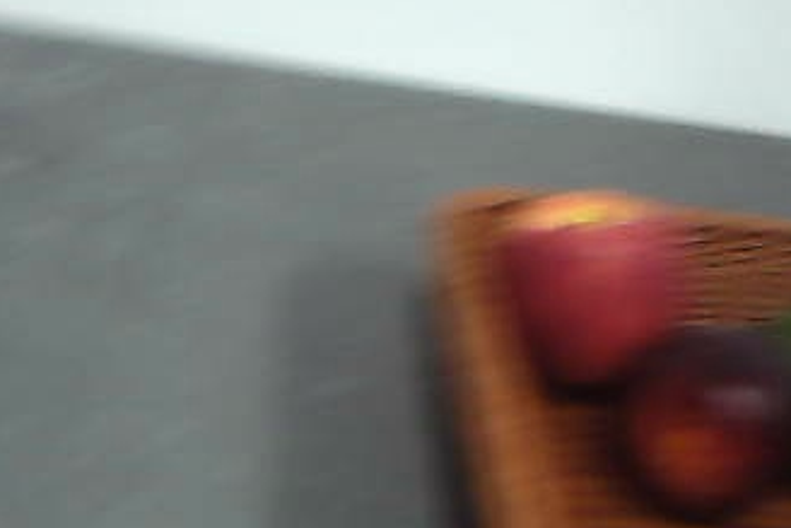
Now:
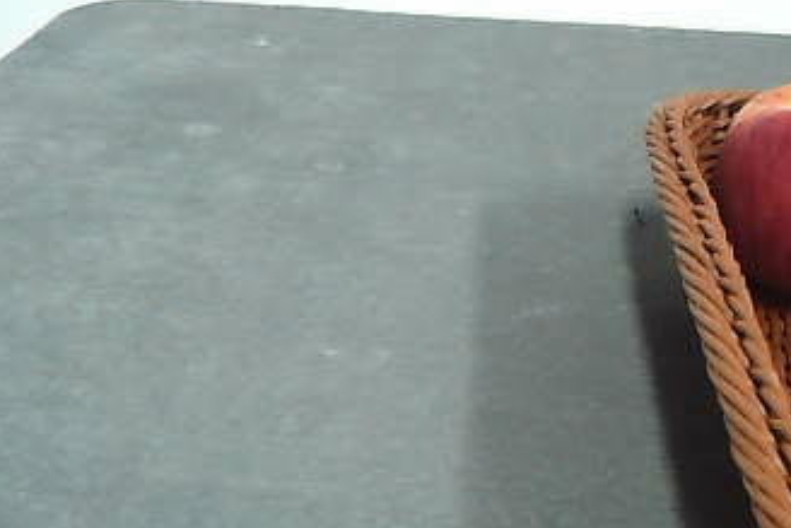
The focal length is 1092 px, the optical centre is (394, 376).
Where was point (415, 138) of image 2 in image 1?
[219, 193]
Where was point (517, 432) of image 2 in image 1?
[307, 517]
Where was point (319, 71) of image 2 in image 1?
[123, 109]
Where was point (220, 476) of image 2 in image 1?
out of view
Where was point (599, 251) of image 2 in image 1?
[392, 327]
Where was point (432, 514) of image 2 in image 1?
out of view
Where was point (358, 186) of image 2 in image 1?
[159, 243]
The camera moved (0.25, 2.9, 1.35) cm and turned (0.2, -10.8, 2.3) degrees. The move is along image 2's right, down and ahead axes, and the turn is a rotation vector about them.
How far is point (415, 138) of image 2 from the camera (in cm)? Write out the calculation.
In image 1: (219, 193)
Lens distortion: small
With the camera's turn undone = (219, 193) rotated by (-0.2, 10.8, -2.3) degrees = (419, 202)
Shift in y = 202 - 138 = 64 px
Pixels from centre = 202 - 376 = -174 px
Depth = (focal length × move down - pixels from centre × move ahead) / shift = (1092 × 2.9 - (-174) × 1.35) / 64 = (3166.8 - (-234.9)) / 64 = 3401.7 / 64 = 53.2 cm
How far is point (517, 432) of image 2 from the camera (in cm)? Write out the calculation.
In image 1: (307, 517)
Lens distortion: small
With the camera's turn undone = (307, 517) rotated by (-0.2, 10.8, -2.3) degrees = (519, 521)
Shift in y = 521 - 432 = 89 px
Pixels from centre = 521 - 376 = 145 px
Depth = (focal length × move down - pixels from centre × move ahead) / shift = (1092 × 2.9 - 145 × 1.35) / 89 = (3166.8 - 195.75) / 89 = 2971.05 / 89 = 33.4 cm
